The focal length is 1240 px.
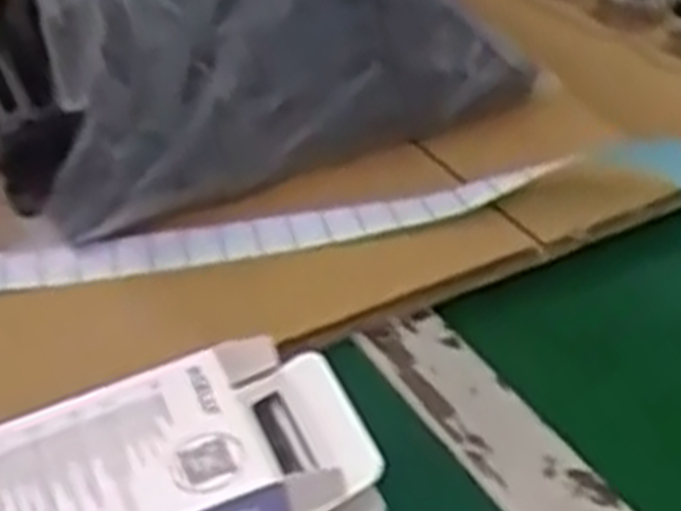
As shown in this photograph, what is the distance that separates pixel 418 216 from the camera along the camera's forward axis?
1.977 ft

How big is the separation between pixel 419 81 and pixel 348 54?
1.78 inches

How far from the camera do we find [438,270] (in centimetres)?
57.8

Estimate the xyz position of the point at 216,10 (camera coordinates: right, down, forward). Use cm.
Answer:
(-6.1, -12.1, 61.2)

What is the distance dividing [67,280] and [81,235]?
0.072 feet

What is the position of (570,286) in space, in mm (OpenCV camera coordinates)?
(112, 15, 604)

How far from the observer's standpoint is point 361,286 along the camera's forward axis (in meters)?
0.567

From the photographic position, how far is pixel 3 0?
69.6cm

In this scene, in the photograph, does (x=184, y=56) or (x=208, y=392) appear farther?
(x=184, y=56)

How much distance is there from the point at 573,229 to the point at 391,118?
11.1 centimetres

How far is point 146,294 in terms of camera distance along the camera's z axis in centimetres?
57.7

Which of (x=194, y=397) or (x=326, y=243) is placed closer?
(x=194, y=397)

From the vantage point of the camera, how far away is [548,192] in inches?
23.09

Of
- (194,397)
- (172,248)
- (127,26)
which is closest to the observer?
(194,397)

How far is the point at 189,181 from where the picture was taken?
0.597 meters

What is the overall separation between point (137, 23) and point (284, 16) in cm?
10.8

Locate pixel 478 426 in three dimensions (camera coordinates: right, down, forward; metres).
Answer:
(0.056, 0.070, 0.508)

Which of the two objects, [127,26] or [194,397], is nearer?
[194,397]

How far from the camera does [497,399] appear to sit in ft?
1.686

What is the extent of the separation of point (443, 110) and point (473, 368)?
0.560ft

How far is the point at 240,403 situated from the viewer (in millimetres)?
440

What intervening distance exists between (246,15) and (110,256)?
0.139 meters

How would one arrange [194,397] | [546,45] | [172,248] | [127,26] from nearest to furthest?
[194,397] → [127,26] → [172,248] → [546,45]
